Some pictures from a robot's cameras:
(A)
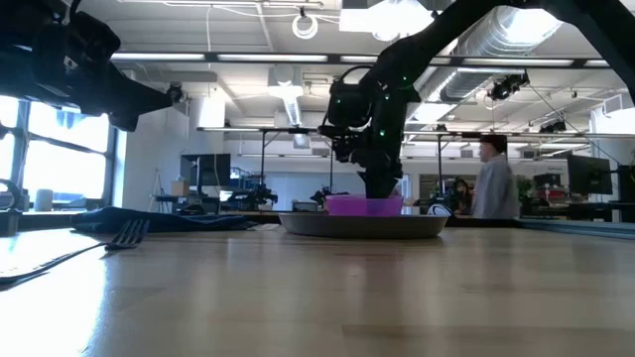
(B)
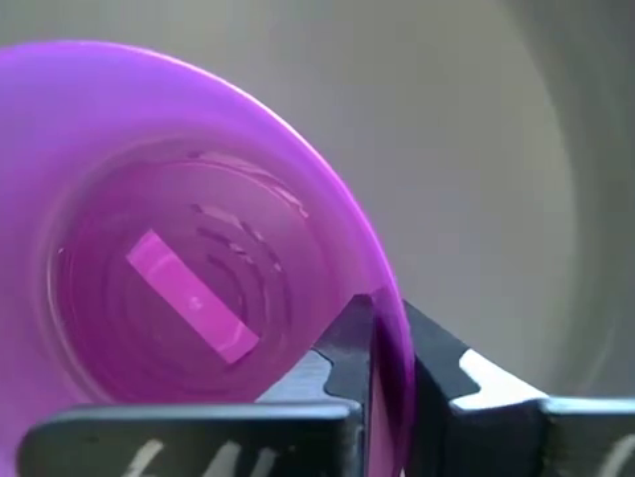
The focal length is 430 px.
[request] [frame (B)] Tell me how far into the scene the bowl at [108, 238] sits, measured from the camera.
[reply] Roughly 12.5 centimetres.
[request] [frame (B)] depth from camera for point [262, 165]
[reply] Its depth is about 11.6 centimetres.
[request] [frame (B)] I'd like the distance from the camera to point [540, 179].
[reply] About 12.1 centimetres from the camera.
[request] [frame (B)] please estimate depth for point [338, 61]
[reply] I'd say 11.7 centimetres.
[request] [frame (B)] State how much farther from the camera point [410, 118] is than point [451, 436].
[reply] The gap is 6.2 centimetres.
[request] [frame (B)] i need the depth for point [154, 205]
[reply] 12.2 centimetres from the camera.
